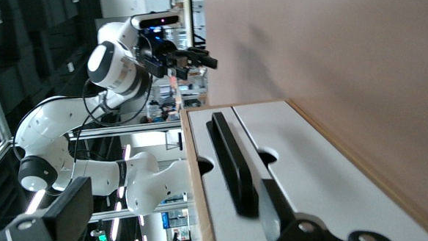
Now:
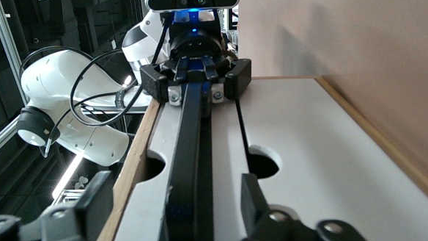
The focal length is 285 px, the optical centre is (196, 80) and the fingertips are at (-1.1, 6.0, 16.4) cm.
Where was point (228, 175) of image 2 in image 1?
[252, 165]
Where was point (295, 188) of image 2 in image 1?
[289, 168]
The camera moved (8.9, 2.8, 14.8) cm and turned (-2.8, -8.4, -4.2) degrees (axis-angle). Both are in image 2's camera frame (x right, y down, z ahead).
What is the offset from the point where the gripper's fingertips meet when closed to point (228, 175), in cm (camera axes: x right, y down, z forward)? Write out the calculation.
Match in image 1: (252, 165)
Lens distortion: small
Corrected for the turn = (252, 165) rotated by (2.8, 8.4, 4.2) degrees = (290, 159)
Parallax in x = 290 - 228 = 62 px
Pixels from centre = 290 - 196 = 94 px
Depth = (focal length · move right - pixels from centre · move ahead) / parallax = (285 · 8.9 - 94 · 14.8) / 62 = (2536.5 - 1391.2) / 62 = 1145.3 / 62 = 18.5 cm
Right of the camera = (x - centre x) · depth / focal length = (228 - 196) · 18.5 / 285 = 2.1 cm
Down from the camera = (y - centre y) · depth / focal length = (175 - 80) · 18.5 / 285 = 6.2 cm
From the fingertips = (right, down, depth) - fingertips = (2.1, 6.2, 18.5) - (-1.1, 6.0, 16.4) = (3.2, 0.2, 2.1) cm
Between the fingers? no
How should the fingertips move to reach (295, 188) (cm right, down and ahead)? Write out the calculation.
Match in image 1: (289, 168)
Lens distortion: small
Corrected for the turn = (289, 168) rotated by (2.8, 8.4, 4.2) degrees = (329, 166)
Parallax in x = 329 - 295 = 34 px
Pixels from centre = 329 - 196 = 133 px
Depth = (focal length · move right - pixels from centre · move ahead) / parallax = (285 · 8.9 - 133 · 14.8) / 34 = (2536.5 - 1968.4) / 34 = 568.1 / 34 = 16.7 cm
Right of the camera = (x - centre x) · depth / focal length = (295 - 196) · 16.7 / 285 = 5.8 cm
Down from the camera = (y - centre y) · depth / focal length = (188 - 80) · 16.7 / 285 = 6.3 cm
From the fingertips = (right, down, depth) - fingertips = (5.8, 6.3, 16.7) - (-1.1, 6.0, 16.4) = (6.9, 0.3, 0.3) cm
Between the fingers? no
